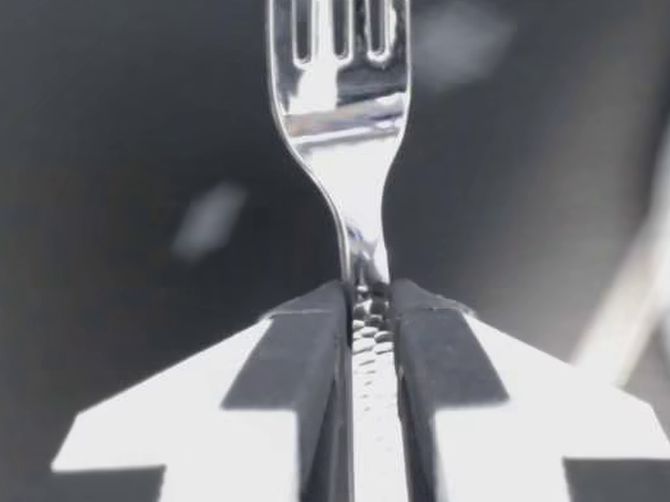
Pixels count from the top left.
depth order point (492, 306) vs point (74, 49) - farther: point (492, 306)
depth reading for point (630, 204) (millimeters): 293
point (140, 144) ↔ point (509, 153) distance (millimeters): 125
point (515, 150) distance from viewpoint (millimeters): 285
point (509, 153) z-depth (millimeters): 285
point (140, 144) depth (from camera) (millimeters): 266
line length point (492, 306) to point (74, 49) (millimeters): 166
